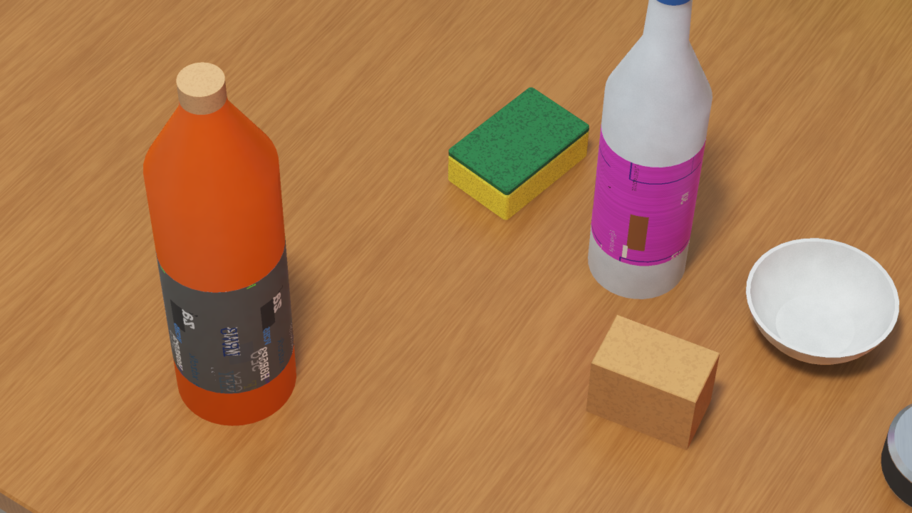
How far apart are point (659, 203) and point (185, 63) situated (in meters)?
0.46

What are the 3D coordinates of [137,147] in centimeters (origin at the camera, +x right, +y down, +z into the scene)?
(-26.0, -8.8, 160.7)

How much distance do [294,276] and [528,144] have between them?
213 millimetres

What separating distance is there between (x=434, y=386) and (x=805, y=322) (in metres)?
0.29

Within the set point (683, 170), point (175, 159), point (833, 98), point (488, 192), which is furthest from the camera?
point (833, 98)

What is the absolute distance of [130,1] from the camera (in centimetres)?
171.7

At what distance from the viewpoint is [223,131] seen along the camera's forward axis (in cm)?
123.7

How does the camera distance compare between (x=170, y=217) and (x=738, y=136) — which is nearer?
(x=170, y=217)

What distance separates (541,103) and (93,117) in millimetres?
369

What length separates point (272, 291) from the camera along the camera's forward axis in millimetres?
1342

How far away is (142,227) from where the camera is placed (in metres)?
1.55

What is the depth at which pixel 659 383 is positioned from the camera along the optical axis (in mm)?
1387

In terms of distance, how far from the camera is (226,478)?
1.40 metres

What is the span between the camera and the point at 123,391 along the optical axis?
1.45 meters

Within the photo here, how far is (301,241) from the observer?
1.54m

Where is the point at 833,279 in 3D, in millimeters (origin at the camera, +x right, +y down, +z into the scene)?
(289, 18, 1509)

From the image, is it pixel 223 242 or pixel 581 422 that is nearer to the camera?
pixel 223 242

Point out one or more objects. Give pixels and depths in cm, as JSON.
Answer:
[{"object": "bottle", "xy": [221, 254], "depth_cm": 128.4}, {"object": "sponge", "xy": [518, 152], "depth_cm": 155.9}]
